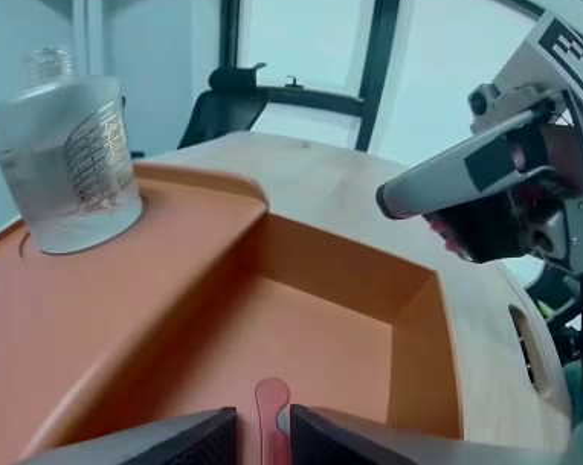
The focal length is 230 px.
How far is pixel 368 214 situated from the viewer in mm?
346

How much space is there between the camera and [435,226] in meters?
0.149

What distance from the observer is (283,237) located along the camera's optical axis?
0.502 feet

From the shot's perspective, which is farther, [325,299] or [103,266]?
[325,299]

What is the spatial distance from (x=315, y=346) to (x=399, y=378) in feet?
0.185

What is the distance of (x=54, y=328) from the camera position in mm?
48

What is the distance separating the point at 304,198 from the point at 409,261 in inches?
9.10

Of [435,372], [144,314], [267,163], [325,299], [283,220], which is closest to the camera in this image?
[144,314]

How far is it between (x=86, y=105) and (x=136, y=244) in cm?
6.3

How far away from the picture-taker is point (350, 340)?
14.3 centimetres

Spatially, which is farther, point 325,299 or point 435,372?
point 325,299

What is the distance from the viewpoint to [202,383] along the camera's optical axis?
0.324 ft

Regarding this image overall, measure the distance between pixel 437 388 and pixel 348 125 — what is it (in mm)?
1470

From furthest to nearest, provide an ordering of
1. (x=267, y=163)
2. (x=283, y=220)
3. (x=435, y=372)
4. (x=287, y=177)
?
(x=267, y=163)
(x=287, y=177)
(x=283, y=220)
(x=435, y=372)

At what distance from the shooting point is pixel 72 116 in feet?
0.213

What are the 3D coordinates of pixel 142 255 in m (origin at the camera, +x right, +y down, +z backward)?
(-0.063, 0.007, -0.086)

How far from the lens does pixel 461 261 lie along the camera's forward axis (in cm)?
28.6

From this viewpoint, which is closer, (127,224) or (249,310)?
(127,224)

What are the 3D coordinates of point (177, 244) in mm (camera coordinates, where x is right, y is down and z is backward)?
(-51, 4, -96)

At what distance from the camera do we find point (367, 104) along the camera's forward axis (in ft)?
3.995

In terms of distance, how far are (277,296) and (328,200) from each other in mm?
231

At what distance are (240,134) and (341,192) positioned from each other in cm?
54.4

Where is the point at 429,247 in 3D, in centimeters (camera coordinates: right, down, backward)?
(18.4, 1.3, -29.6)
